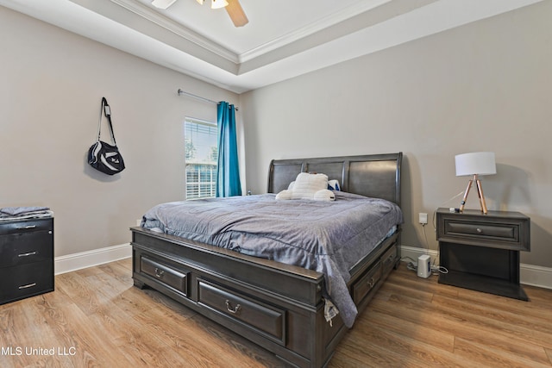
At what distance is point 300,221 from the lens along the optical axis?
5.21 ft

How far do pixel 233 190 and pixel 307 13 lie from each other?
2.83 m

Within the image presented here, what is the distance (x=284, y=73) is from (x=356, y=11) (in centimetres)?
139

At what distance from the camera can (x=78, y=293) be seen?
2.28m

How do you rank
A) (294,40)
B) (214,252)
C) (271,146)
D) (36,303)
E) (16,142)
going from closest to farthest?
(214,252), (36,303), (16,142), (294,40), (271,146)

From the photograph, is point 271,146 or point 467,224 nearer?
point 467,224

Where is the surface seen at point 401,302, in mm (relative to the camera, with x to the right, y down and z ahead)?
(1035, 974, 2100)

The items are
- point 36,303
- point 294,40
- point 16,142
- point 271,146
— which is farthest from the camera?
point 271,146

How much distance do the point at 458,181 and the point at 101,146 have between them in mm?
4084

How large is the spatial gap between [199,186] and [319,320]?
3427 millimetres

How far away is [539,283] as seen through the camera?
2.38m

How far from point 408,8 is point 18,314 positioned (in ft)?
14.2

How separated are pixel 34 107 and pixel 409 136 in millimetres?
4129

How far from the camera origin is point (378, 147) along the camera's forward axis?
3.32 metres

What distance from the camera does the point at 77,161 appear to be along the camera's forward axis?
2.90m

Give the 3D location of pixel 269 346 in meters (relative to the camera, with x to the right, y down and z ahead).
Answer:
(-0.04, 0.90, 1.41)

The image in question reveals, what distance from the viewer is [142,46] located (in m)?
3.12

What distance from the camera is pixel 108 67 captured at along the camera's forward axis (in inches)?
123

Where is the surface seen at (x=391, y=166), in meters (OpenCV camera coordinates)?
(1.39, -0.21, 3.08)

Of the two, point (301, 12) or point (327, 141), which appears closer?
point (301, 12)

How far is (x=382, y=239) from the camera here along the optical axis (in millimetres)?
2229

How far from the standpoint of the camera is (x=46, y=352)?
59.7 inches

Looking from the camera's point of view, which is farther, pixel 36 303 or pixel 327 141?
pixel 327 141
